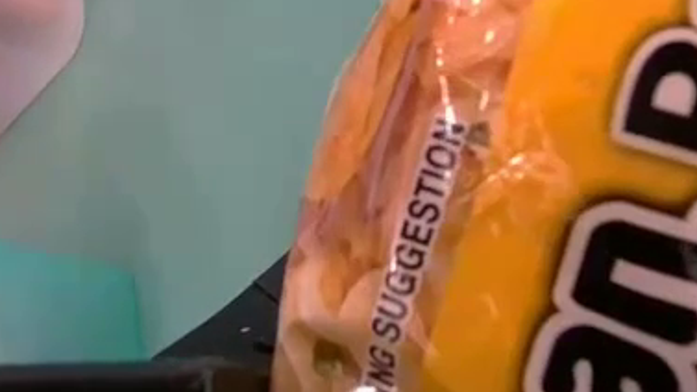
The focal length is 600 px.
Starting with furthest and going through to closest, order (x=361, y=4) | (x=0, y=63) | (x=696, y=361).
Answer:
(x=0, y=63)
(x=361, y=4)
(x=696, y=361)

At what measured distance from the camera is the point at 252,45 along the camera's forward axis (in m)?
0.21

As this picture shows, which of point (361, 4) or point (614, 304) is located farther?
point (361, 4)

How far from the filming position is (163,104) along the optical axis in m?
0.24

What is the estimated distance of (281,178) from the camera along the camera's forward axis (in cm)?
18.8

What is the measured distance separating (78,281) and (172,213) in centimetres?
4.0

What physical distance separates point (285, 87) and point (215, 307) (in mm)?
75

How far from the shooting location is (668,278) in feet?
0.12

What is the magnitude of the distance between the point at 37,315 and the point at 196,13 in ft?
0.39

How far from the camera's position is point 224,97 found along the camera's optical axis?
0.705 feet

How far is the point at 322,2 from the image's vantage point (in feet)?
0.61

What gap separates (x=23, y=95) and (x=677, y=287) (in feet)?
1.19

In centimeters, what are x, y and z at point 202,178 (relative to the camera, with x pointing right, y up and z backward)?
(-5.1, 0.7, -21.8)

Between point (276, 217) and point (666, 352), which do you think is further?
point (276, 217)

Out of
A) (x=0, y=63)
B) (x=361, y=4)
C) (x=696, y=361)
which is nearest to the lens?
(x=696, y=361)

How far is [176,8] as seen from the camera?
0.813ft

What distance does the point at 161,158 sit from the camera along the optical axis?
24.0 cm

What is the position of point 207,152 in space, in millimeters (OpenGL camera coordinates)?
(-49, 16, -218)

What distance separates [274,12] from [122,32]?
110 mm

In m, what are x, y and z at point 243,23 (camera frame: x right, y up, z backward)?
(-0.037, 0.061, -0.214)

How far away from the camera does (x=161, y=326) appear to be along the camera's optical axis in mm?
224

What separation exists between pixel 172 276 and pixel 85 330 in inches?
1.27

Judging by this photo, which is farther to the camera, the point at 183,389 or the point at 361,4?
the point at 361,4
